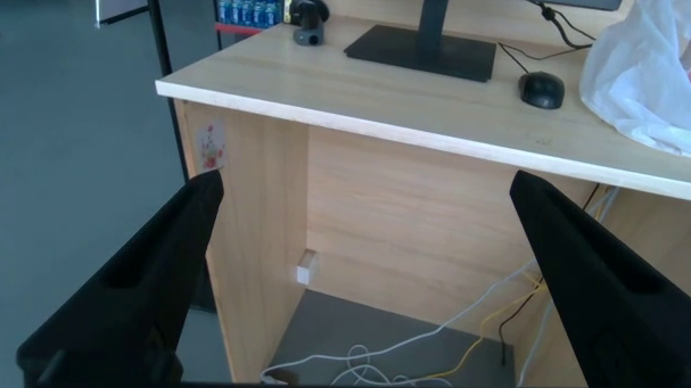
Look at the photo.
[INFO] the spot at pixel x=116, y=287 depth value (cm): 8
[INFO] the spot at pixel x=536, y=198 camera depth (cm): 12
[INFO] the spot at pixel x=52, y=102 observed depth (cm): 230
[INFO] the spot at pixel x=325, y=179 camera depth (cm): 107
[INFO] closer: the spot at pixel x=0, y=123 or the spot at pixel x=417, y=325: spot at pixel x=417, y=325
